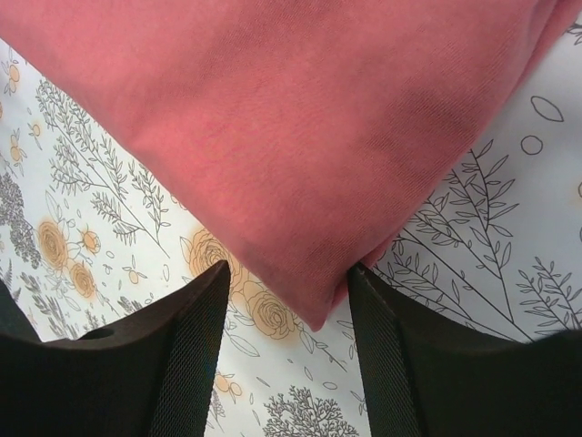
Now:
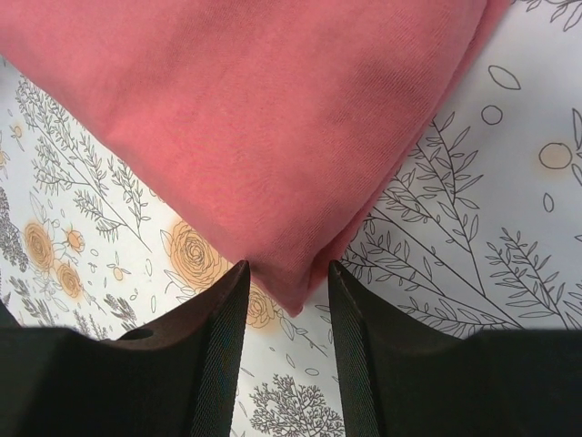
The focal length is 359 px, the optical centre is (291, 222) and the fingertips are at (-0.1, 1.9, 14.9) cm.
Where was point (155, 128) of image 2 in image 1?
[183, 138]
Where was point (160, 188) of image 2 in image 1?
[184, 196]
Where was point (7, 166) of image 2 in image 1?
[24, 163]
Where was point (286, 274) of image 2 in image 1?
[312, 290]
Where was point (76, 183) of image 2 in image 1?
[95, 185]
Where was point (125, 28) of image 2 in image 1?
[159, 38]
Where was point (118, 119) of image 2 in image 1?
[145, 127]
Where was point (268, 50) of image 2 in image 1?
[307, 68]
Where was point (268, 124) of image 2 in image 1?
[303, 142]
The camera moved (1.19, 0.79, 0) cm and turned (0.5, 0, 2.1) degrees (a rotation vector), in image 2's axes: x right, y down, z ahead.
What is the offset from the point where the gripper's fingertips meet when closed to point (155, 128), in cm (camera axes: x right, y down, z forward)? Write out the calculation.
Match in image 1: (183, 138)
Lens distortion: small
With the camera's turn undone = (183, 138) rotated by (-0.5, 0, -2.1) degrees = (180, 145)
Shift in x = 180 − 155 = 25 px
Pixels from centre = 180 − 291 = -111 px
Depth = (focal length × move right − pixels from centre × move ahead) ÷ shift = (359 × 1.19 − (-111) × 0) ÷ 25 = (427.21 − 0) ÷ 25 = 427.21 ÷ 25 = 17.1 cm
Right of the camera = (x − centre x) × depth ÷ focal length = (155 − 291) × 17.1 ÷ 359 = -6.5 cm
Down from the camera = (y − centre y) × depth ÷ focal length = (128 − 222) × 17.1 ÷ 359 = -4.5 cm
Offset = (right, down, depth) − fingertips = (-6.5, -4.5, 17.1) − (-0.1, 1.9, 14.9) = (-6.4, -6.4, 2.2) cm
Is that point where the fingertips would close? no
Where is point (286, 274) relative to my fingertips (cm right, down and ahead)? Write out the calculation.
Match in image 1: (312, 290)
Lens distortion: small
With the camera's turn undone = (312, 290) rotated by (-0.5, 0, -2.1) degrees = (315, 292)
Shift in x = 315 − 286 = 29 px
Pixels from centre = 315 − 291 = 24 px
Depth = (focal length × move right − pixels from centre × move ahead) ÷ shift = (359 × 1.19 − 24 × 0) ÷ 29 = (427.21 − 0) ÷ 29 = 427.21 ÷ 29 = 14.7 cm
Right of the camera = (x − centre x) × depth ÷ focal length = (286 − 291) × 14.7 ÷ 359 = -0.2 cm
Down from the camera = (y − centre y) × depth ÷ focal length = (274 − 222) × 14.7 ÷ 359 = 2.1 cm
Offset = (right, down, depth) − fingertips = (-0.2, 2.1, 14.7) − (-0.1, 1.9, 14.9) = (-0.1, 0.2, -0.2) cm
Is that point where the fingertips would close? yes
